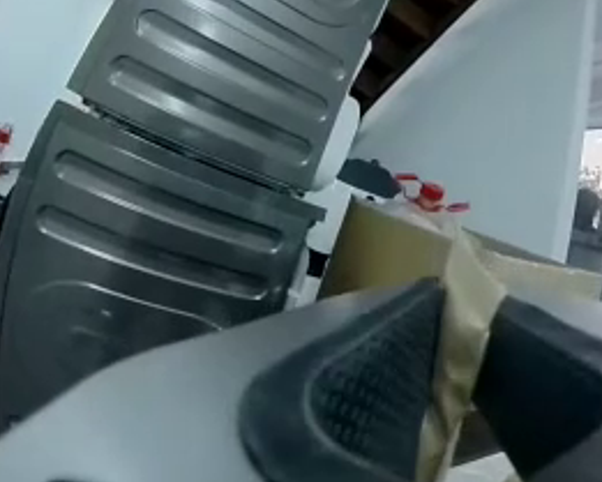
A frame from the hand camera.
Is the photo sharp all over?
No, parts of it look soft and blurry, including the gripper close to the camera.
nearer the camera? the spot at (598, 264) or the spot at (575, 137)
Tell me briefly.
The spot at (575, 137), it seems.
how far behind the spot at (577, 12), depth-wise, is the spot at (420, 8)? Tell me briefly.
67.6 cm behind.
Which of the spot at (533, 102) or the grey ribbed metal casing @ (211, 132) is the shorter distance from the camera? Tell me briefly.
That's the grey ribbed metal casing @ (211, 132).
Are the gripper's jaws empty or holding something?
They are holding something thin and tan between them.
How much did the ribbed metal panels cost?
The photo doesn't show what they cost, so I can't tell.
